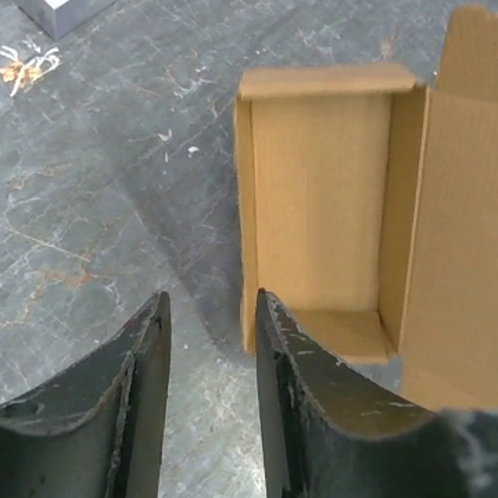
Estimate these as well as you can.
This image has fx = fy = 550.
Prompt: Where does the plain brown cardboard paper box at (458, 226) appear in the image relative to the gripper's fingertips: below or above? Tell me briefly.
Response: In the image, the plain brown cardboard paper box at (458, 226) is above the gripper's fingertips.

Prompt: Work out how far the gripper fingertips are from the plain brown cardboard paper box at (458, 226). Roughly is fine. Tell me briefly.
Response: Looks like 177 mm.

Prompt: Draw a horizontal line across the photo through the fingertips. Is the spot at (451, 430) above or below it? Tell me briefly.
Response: In the photo, the spot at (451, 430) is below the fingertips.

